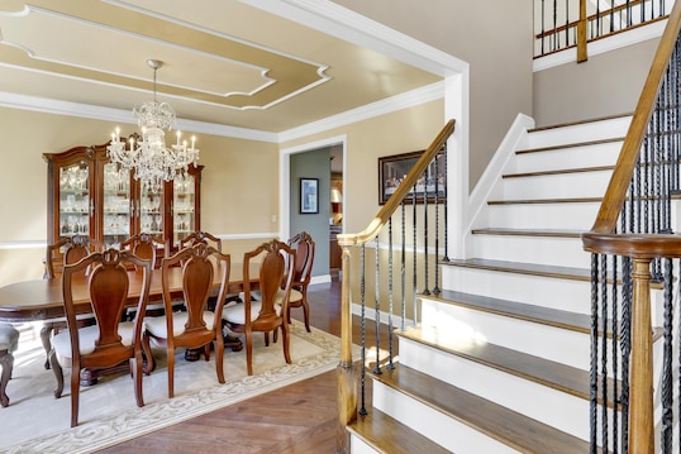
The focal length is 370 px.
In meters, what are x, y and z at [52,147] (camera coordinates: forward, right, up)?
(4.27, -3.48, 0.96)

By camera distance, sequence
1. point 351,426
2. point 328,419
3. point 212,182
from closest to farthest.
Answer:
point 351,426, point 328,419, point 212,182

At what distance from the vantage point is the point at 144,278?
2.29m

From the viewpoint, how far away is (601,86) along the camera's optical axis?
10.5 feet

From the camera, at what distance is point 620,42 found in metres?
3.12

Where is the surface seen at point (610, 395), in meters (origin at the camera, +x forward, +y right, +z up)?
(1.54, 1.06, -0.66)

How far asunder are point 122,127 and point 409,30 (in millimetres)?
4093

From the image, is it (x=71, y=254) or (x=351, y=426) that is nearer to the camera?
(x=351, y=426)

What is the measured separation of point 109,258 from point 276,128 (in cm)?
409

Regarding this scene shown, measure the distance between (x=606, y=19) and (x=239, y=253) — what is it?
6041 millimetres

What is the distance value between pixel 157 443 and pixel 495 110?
3.25 m

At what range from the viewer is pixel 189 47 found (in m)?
3.03

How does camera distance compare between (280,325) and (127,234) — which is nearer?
(280,325)

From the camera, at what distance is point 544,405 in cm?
163

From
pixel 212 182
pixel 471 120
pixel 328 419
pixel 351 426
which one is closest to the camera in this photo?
pixel 351 426

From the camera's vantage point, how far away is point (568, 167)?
290 centimetres

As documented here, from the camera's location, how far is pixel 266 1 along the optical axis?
183 centimetres

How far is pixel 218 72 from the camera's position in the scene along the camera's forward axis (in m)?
3.56

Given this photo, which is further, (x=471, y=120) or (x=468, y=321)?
(x=471, y=120)

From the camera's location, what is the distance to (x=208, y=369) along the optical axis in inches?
116

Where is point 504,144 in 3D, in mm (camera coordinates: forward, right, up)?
(3077, 1297, 657)

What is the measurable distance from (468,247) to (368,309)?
215cm

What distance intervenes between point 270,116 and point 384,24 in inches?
125
